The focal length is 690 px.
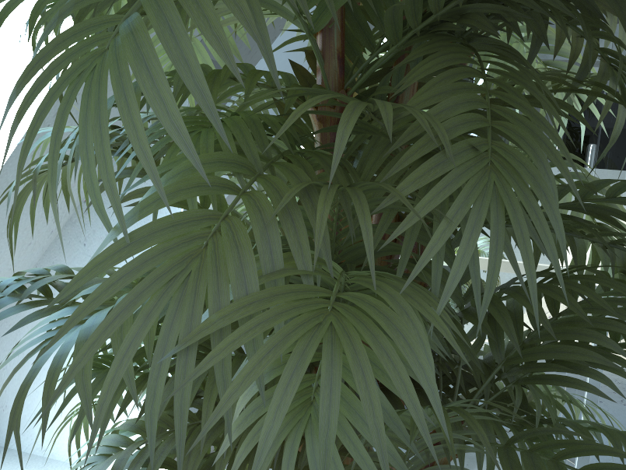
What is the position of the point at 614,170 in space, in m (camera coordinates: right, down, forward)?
(0.75, -0.16, 1.74)

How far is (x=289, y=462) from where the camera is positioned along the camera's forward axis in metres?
0.47

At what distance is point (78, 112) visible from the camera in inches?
72.7

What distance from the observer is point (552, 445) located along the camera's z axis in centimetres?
59

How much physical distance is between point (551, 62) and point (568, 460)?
1.21 meters

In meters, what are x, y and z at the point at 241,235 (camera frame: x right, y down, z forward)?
(-0.04, 0.00, 0.38)

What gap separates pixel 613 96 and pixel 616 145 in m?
1.10

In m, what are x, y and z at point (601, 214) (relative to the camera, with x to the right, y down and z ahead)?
(0.30, -0.02, 0.71)

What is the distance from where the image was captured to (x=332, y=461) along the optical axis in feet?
1.50

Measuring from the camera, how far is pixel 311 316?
0.35 metres

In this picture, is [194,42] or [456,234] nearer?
[456,234]

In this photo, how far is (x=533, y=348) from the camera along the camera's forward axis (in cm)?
67

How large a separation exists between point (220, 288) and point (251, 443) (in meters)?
0.17

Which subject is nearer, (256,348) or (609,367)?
(256,348)

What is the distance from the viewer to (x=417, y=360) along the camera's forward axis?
342mm

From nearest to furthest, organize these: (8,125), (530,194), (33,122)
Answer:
(33,122) → (530,194) → (8,125)

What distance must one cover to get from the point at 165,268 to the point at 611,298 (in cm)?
51

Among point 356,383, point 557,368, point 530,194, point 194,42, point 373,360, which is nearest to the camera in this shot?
point 356,383

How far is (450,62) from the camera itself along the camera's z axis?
526mm

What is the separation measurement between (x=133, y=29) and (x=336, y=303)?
189 millimetres

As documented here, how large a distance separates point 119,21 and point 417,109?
0.19 meters

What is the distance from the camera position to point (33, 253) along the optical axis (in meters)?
2.21

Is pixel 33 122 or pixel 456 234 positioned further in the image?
pixel 456 234
